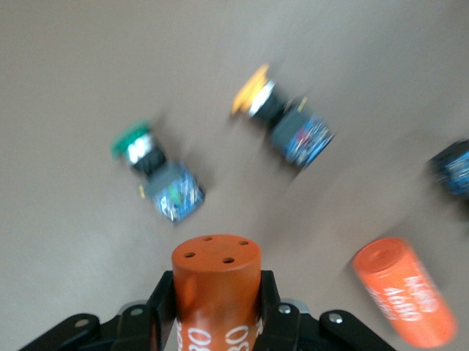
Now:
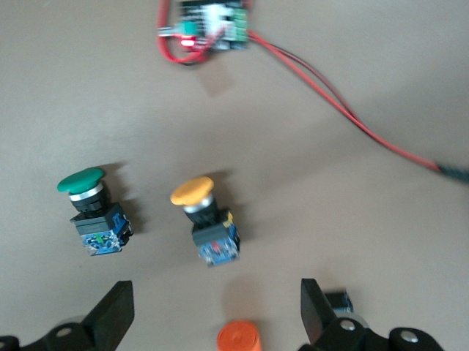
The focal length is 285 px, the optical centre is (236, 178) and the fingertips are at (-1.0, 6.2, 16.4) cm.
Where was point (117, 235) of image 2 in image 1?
[193, 184]
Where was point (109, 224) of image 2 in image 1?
[179, 170]
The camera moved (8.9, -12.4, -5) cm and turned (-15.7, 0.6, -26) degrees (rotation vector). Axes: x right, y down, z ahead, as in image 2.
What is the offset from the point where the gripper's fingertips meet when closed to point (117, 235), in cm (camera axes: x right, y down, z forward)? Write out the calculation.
Same point in image 1: (193, 184)
Lens distortion: small
Without the rotation = (193, 184) rotated by (15.7, -0.6, 26) degrees = (208, 86)
Shift in y = 86 - 235 = -149 px
Pixels from centre = 86 - 178 = -92 px
Depth = (focal length * move down - pixels from centre * move ahead) / shift = (285 * (-12.4) - (-92) * (-5)) / (-149) = (-3534 - 460) / (-149) = -3994 / (-149) = 26.8 cm
Right of the camera = (x - centre x) * depth / focal length = (117 - 236) * 26.8 / 285 = -11.2 cm
Down from the camera = (y - centre y) * depth / focal length = (235 - 178) * 26.8 / 285 = 5.4 cm
From the fingertips = (right, down, depth) - fingertips = (-11.2, 5.4, 26.8) - (-1.0, 6.2, 16.4) = (-10.2, -0.8, 10.4) cm
Is that point where the fingertips would close? no
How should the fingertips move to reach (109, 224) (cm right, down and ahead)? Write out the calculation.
Same point in image 1: (179, 170)
Lens distortion: small
Without the rotation = (179, 170) rotated by (15.7, -0.6, 26) degrees = (201, 65)
Shift in y = 65 - 224 = -159 px
Pixels from centre = 65 - 178 = -113 px
Depth = (focal length * move down - pixels from centre * move ahead) / shift = (285 * (-12.4) - (-113) * (-5)) / (-159) = (-3534 - 565) / (-159) = -4099 / (-159) = 25.8 cm
Right of the camera = (x - centre x) * depth / focal length = (109 - 236) * 25.8 / 285 = -11.5 cm
Down from the camera = (y - centre y) * depth / focal length = (224 - 178) * 25.8 / 285 = 4.2 cm
From the fingertips = (right, down, depth) - fingertips = (-11.5, 4.2, 25.8) - (-1.0, 6.2, 16.4) = (-10.5, -2.0, 9.4) cm
Is that point where the fingertips would close? no
